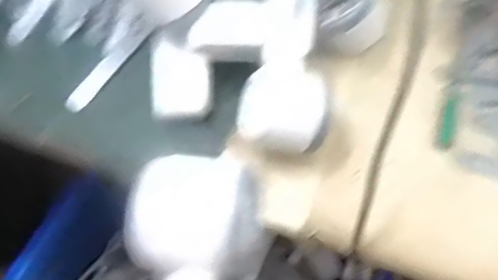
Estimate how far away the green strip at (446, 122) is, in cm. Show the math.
Opposite edges: (451, 95), (444, 150)
True size ≈ 4.5 cm
Size in pixels = sqrt((451 - 444)^2 + (150 - 95)^2) = 55 px
Focal length ≈ 560 px
Distance = focal length * true size / size in pixels = 560 * 4.5 / 55 = 45.8 cm
